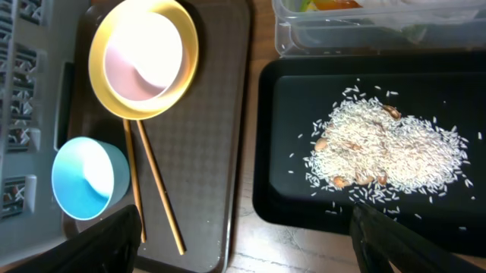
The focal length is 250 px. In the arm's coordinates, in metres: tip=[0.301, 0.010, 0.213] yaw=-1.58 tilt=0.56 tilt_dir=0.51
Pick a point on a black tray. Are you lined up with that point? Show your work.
Black tray: pixel (433, 79)
Spot straight below the gripper: (295, 172)
Gap right in the image ≈ 0.148 m
Gap up in the image ≈ 0.104 m
Image right, in the arm's axes = (cos(yaw), sin(yaw)) = (cos(-1.58), sin(-1.58)) = (-0.009, -1.000)
Image up, in the arm's axes = (-sin(yaw), cos(yaw)) = (1.000, -0.009)
Move = gap right × image right + gap up × image up = 0.148 × (-0.009, -1.000) + 0.104 × (1.000, -0.009) = (0.103, -0.149) m
Goal = tip + move = (0.301, 0.010) + (0.103, -0.149) = (0.404, -0.139) m
Distance to move = √(0.103² + (-0.149)²) = 0.181 m
Lined up (within 0.02 m)? 0.181 ≥ 0.02, so no
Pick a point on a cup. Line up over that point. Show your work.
Cup: pixel (89, 167)
Spot straight below the gripper: (295, 172)
Gap right in the image ≈ -0.328 m
Gap up in the image ≈ -0.002 m
Image right, in the arm's axes = (cos(yaw), sin(yaw)) = (cos(-1.58), sin(-1.58)) = (-0.009, -1.000)
Image up, in the arm's axes = (-sin(yaw), cos(yaw)) = (1.000, -0.009)
Move = gap right × image right + gap up × image up = -0.328 × (-0.009, -1.000) + (-0.002) × (1.000, -0.009) = (0.001, 0.328) m
Goal = tip + move = (0.301, 0.010) + (0.001, 0.328) = (0.302, 0.338) m
Distance to move = √(0.001² + 0.328²) = 0.328 m
Lined up to begin with (within 0.02 m)? 0.328 ≥ 0.02, so no
